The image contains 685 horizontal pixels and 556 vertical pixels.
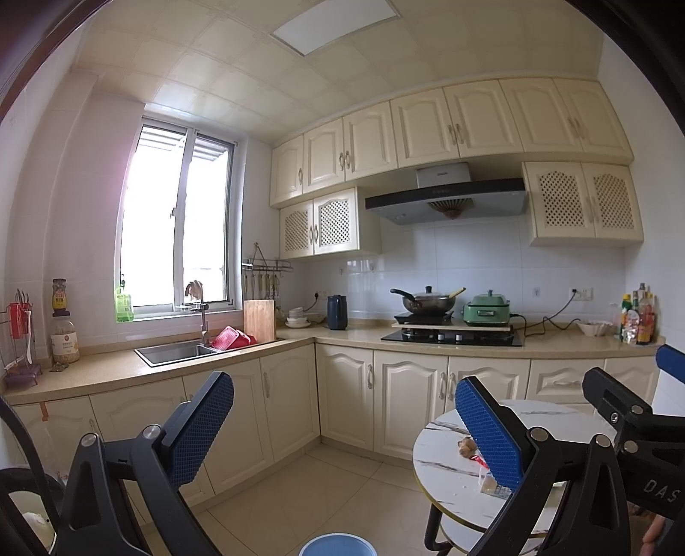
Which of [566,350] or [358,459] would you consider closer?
[566,350]

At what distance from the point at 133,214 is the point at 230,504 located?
193.0cm

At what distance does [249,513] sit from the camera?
1.098m

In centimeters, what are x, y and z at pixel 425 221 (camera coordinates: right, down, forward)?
(59.0, -58.0, 187.1)

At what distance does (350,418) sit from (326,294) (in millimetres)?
1111

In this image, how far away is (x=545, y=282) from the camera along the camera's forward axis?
1515 mm

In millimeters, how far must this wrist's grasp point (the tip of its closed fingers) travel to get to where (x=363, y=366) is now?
1577

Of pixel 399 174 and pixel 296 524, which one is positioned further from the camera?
pixel 399 174

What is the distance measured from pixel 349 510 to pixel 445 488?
1066 millimetres

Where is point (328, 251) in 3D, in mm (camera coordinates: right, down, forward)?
(-110, -382, 2058)

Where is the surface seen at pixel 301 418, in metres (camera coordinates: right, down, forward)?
(-0.275, 0.756, 1.693)

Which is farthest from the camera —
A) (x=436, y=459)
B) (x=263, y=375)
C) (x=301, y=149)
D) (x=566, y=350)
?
(x=301, y=149)

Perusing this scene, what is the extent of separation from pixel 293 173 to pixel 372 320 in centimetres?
137.8

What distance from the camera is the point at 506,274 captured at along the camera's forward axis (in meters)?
1.668

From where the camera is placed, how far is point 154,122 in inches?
56.21

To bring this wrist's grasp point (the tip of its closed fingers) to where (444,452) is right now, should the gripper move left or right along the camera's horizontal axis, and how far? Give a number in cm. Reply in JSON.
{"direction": "right", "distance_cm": 24.1}

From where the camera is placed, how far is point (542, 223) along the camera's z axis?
49.00 inches

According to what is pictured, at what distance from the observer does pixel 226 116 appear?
5.574ft

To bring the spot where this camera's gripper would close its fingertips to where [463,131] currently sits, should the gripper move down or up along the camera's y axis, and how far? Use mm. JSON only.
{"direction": "up", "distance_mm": 1078}

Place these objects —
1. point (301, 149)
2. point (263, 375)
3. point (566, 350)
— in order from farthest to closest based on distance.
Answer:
point (301, 149) > point (263, 375) > point (566, 350)

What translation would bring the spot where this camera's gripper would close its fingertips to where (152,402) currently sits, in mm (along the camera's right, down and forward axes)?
(-786, 378, 763)

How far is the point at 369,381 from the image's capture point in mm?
1647

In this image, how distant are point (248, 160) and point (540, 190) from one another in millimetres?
2170

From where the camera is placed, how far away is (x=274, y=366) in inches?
59.46

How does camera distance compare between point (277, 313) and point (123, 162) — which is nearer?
point (123, 162)

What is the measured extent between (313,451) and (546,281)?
2.004 m

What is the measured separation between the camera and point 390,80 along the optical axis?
55.24 inches
